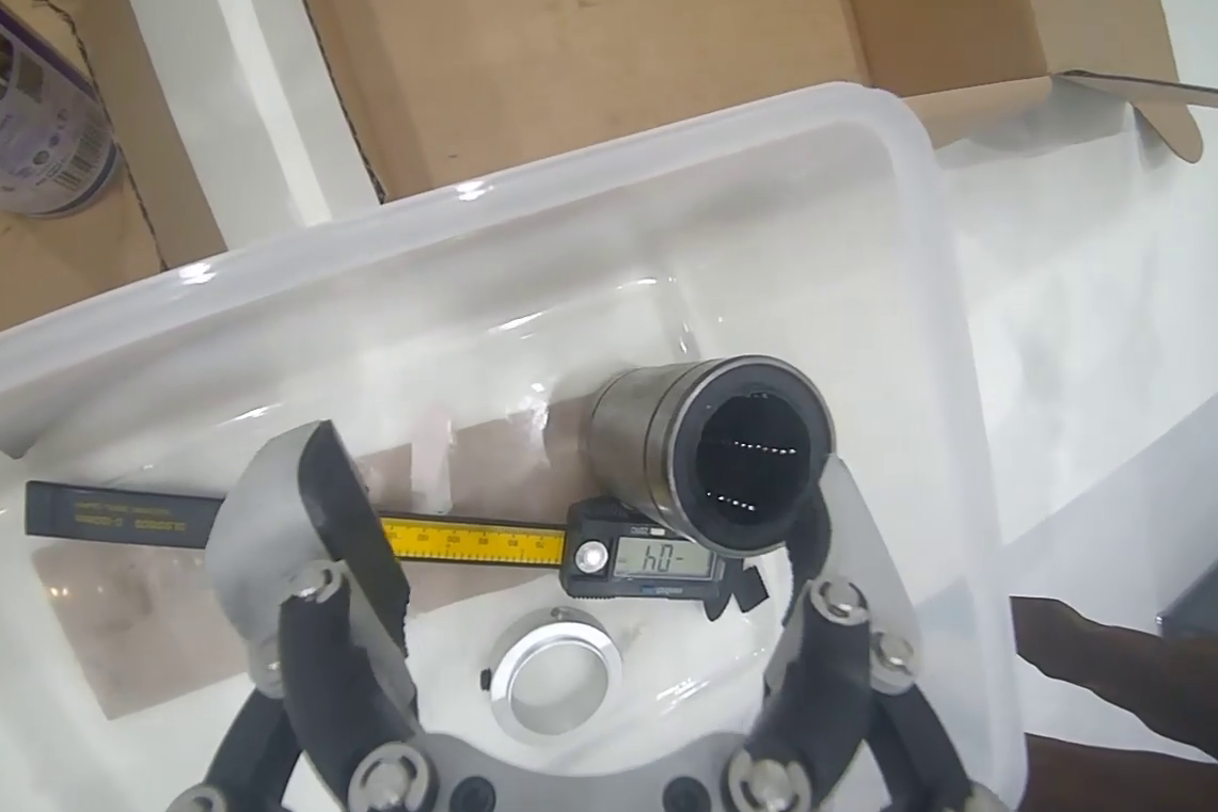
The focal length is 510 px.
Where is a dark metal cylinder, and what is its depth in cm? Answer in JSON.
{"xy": [753, 440], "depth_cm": 14.3}
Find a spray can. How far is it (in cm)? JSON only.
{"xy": [46, 123], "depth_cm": 10.6}
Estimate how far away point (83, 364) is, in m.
0.071
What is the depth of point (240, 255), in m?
0.073
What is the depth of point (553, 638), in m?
0.187
